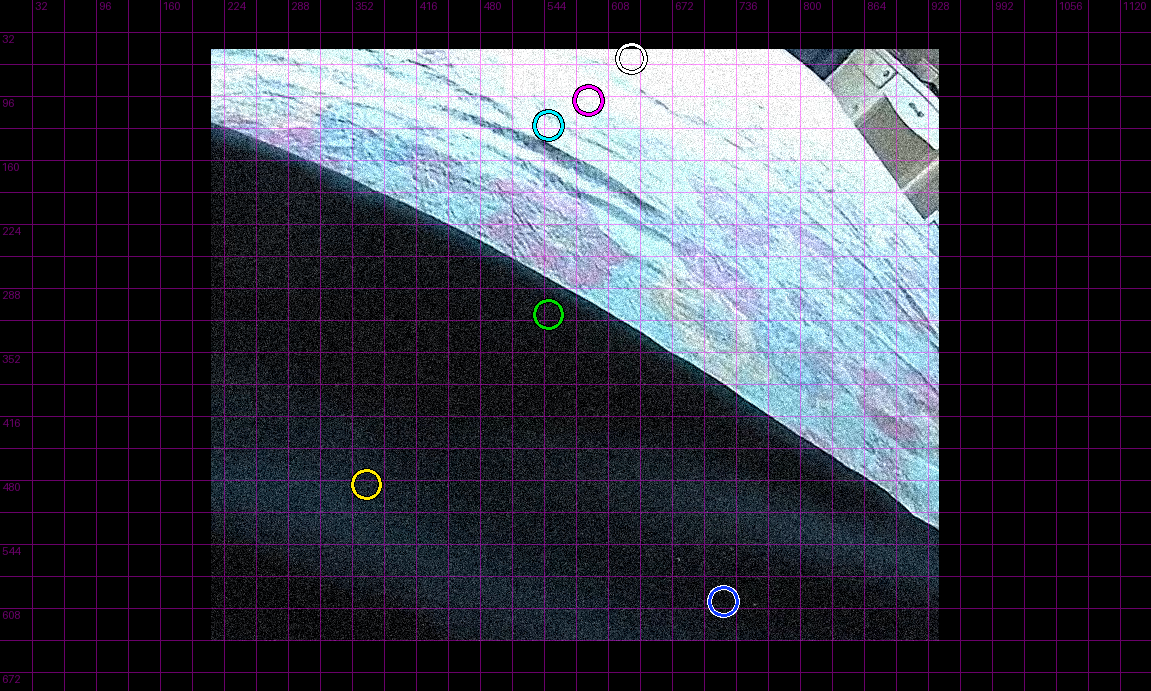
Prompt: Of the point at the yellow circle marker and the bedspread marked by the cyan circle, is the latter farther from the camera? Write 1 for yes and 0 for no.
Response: 1

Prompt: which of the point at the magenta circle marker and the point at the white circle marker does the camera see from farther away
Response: the point at the white circle marker

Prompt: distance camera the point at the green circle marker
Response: 7.6 inches

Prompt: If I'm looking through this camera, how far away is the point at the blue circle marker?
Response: 7.1 inches

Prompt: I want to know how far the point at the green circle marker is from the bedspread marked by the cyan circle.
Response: 8.4 inches

